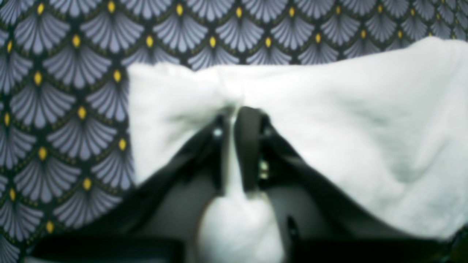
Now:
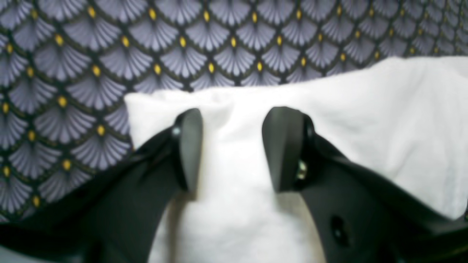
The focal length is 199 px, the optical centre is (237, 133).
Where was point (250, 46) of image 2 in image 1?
[258, 17]
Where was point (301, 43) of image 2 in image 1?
[316, 16]
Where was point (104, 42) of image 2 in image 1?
[86, 6]
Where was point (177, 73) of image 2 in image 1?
[172, 46]
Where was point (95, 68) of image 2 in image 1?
[75, 38]
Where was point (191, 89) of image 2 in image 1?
[189, 65]
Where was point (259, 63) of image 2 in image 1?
[267, 37]
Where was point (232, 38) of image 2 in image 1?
[238, 8]
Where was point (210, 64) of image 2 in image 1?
[212, 37]
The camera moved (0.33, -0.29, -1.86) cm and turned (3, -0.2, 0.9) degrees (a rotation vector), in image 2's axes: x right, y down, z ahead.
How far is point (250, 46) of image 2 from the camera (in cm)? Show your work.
In image 1: (258, 17)
Lens distortion: small
Corrected for the turn = (258, 17) rotated by (-3, 0.2, -0.9) degrees = (256, 30)
Parallax in y = 30 - 46 = -16 px
Pixels from centre = 30 - 133 = -103 px
Depth = (focal length * move down - pixels from centre * move ahead) / parallax = (199 * (-0.29) - (-103) * (-1.86)) / (-16) = (-57.71 - 191.58) / (-16) = -249.29 / (-16) = 15.6 cm
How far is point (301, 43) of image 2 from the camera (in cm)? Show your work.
In image 1: (316, 16)
Lens distortion: small
Corrected for the turn = (316, 16) rotated by (-3, 0.2, -0.9) degrees = (313, 28)
Parallax in y = 28 - 43 = -15 px
Pixels from centre = 28 - 133 = -105 px
Depth = (focal length * move down - pixels from centre * move ahead) / parallax = (199 * (-0.29) - (-105) * (-1.86)) / (-15) = (-57.71 - 195.3) / (-15) = -253.01 / (-15) = 16.9 cm
